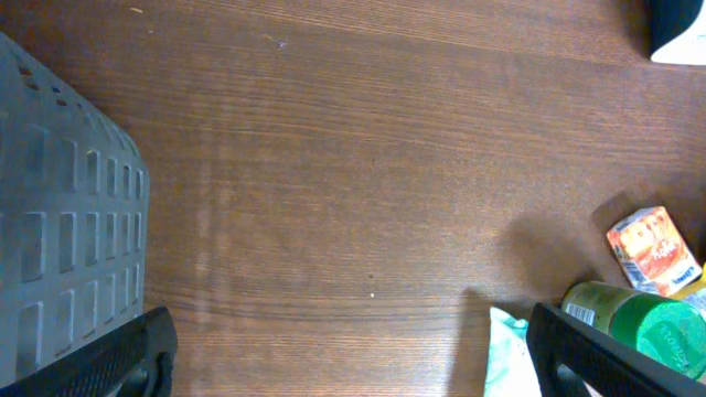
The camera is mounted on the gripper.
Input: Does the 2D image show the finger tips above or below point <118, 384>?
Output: The finger tips appear above point <118, 384> in the 2D image.
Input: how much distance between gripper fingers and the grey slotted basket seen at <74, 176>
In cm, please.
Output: About 17.1cm from the grey slotted basket seen at <74, 176>.
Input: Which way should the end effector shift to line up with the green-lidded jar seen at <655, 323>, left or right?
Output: Confirmed: right.
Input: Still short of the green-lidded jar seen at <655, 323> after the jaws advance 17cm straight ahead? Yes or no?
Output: No
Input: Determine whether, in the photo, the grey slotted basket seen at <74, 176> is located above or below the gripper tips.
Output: In the photo, the grey slotted basket seen at <74, 176> is above the gripper tips.
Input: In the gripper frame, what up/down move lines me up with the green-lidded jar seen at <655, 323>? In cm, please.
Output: The up/down offset of the green-lidded jar seen at <655, 323> from the tool axis, in the gripper frame, is 13.1cm down.
